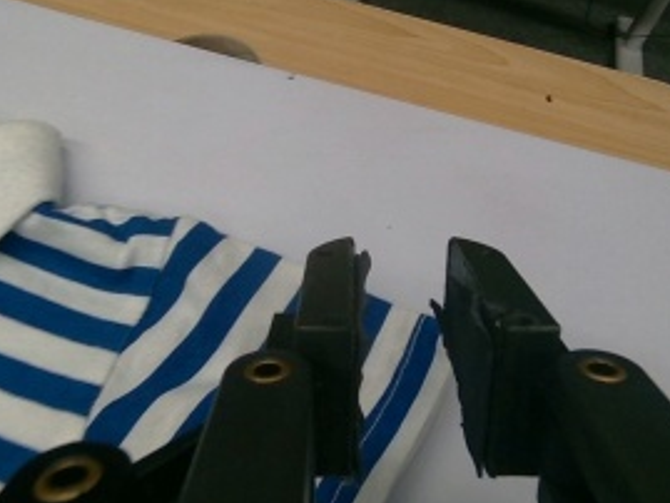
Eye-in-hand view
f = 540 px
distant one of the spot at pixel (633,165), the spot at pixel (613,65) - the spot at pixel (613,65)
line length the spot at pixel (633,165) to the spot at pixel (56,16) - 25.5 cm
the spot at pixel (579,242) depth estimate - 19.4 cm
